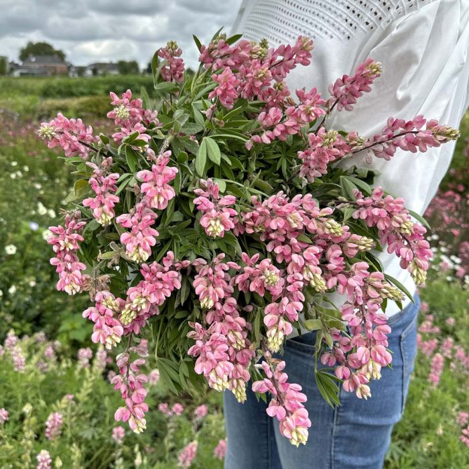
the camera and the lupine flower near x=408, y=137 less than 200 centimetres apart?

yes

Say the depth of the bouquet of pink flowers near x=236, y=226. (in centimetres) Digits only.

101.9

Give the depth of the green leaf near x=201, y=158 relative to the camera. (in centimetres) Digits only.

98.9

